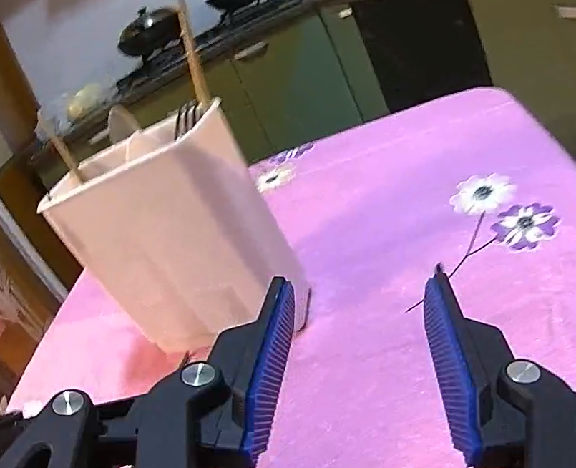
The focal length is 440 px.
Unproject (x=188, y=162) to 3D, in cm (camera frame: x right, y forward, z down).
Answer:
(-5.4, 23.3, -3.8)

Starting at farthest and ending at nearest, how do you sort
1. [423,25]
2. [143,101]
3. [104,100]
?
[104,100]
[143,101]
[423,25]

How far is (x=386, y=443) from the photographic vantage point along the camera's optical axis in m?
0.21

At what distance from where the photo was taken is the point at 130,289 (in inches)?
12.08

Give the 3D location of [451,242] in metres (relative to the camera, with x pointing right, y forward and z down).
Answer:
(0.119, 0.308, 0.007)

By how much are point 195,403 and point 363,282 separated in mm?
255

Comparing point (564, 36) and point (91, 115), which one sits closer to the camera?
point (564, 36)

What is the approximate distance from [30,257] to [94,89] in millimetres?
825

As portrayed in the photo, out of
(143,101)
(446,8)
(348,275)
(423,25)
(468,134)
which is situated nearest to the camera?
(348,275)

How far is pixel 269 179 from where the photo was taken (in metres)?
0.54

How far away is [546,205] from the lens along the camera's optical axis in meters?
0.29

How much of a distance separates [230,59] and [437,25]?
845 mm

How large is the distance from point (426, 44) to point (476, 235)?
0.97 meters

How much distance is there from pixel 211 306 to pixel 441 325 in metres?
0.23

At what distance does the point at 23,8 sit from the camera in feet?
5.44

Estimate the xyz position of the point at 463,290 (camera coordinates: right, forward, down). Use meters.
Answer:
(0.112, 0.269, 0.039)

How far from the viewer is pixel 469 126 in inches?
16.71

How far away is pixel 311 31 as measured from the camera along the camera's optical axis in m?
1.61

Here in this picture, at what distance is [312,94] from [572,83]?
117.1 cm

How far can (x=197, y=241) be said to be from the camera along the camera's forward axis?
26.6 cm

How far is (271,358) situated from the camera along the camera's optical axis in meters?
0.10

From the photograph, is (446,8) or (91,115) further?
(91,115)

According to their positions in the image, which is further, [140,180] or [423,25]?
[423,25]
